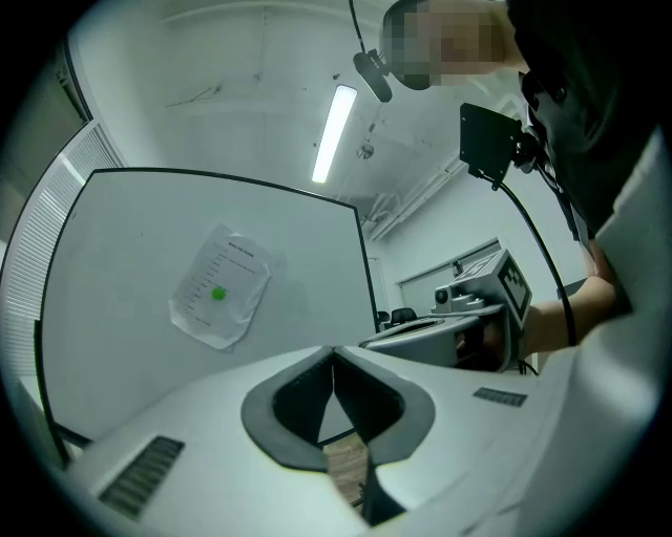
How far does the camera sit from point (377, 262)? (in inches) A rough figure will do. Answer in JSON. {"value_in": 129}
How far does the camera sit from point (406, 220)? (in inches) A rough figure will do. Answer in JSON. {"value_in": 117}
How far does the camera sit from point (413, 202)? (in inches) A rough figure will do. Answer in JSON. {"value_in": 96}
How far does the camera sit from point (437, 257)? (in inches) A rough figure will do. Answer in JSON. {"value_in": 94}
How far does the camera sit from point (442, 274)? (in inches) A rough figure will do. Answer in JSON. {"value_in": 92}
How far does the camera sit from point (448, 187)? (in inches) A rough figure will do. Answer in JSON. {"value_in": 83}
